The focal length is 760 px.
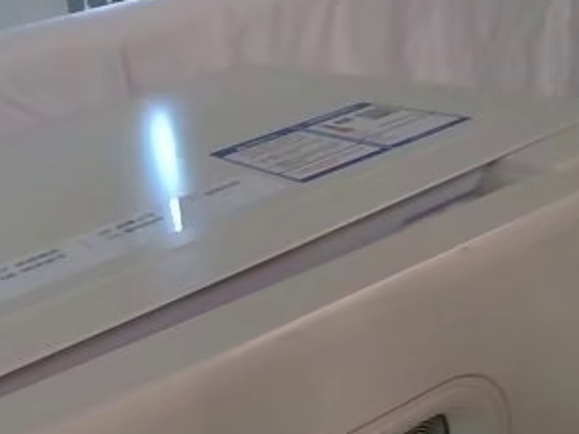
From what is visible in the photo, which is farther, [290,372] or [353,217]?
[353,217]

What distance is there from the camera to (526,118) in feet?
1.074

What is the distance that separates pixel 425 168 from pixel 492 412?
88 millimetres

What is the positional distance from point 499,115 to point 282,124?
97 mm

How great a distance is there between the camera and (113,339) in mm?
195

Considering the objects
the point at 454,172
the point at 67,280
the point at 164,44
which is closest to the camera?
the point at 67,280

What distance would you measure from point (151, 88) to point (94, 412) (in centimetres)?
39.7

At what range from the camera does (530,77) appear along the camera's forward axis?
2.788 feet

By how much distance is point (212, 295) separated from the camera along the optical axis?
0.210 metres

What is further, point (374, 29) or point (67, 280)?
point (374, 29)

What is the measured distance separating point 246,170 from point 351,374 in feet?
0.402

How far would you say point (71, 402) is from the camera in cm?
17.0

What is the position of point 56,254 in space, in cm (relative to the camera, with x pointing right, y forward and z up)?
(-7.8, 24.7, -1.3)

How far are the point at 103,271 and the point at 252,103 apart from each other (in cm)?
21.4

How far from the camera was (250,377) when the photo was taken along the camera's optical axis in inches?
7.45

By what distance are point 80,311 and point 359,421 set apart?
3.28 inches

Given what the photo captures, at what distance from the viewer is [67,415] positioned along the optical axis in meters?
0.166

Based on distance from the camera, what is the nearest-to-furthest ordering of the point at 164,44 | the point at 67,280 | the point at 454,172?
the point at 67,280 < the point at 454,172 < the point at 164,44

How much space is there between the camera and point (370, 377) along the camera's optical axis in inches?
8.42

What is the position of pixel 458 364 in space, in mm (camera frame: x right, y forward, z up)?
(50, 236, -44)

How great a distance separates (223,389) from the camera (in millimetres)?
185

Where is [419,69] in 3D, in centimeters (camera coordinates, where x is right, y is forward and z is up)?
(12.0, 73.3, 13.9)

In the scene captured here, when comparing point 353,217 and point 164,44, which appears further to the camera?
point 164,44
